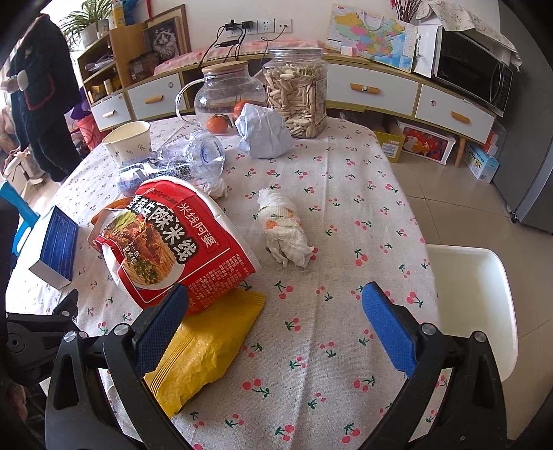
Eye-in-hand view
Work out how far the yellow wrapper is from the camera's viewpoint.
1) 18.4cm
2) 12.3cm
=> 2
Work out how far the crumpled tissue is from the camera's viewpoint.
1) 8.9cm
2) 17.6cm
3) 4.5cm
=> 2
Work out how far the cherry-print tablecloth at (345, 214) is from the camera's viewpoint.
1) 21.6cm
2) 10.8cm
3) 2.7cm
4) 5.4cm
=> 1
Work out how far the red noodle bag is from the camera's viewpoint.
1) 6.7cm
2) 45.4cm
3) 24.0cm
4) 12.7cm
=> 4
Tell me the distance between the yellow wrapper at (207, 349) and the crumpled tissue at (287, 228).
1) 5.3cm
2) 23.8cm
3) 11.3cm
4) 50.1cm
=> 3
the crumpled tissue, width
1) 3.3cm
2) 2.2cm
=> 1
